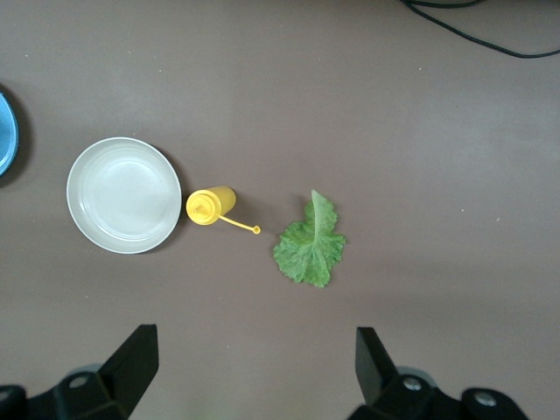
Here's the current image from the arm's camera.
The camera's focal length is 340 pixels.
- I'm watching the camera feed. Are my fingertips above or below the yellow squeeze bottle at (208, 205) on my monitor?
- The fingertips appear below the yellow squeeze bottle at (208, 205) in the photo.
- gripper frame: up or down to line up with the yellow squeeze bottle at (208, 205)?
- You'd move up.
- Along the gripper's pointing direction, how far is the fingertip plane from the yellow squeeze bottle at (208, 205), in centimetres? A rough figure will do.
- Approximately 29 centimetres.
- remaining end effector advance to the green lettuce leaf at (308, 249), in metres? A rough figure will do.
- 0.41 metres from the fingertips.
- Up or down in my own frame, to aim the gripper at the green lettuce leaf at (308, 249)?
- It's down in the gripper's frame.
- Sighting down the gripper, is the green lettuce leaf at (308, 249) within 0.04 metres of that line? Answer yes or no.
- no
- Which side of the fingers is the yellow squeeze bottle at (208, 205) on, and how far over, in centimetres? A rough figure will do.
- From here, 8 centimetres to the left.
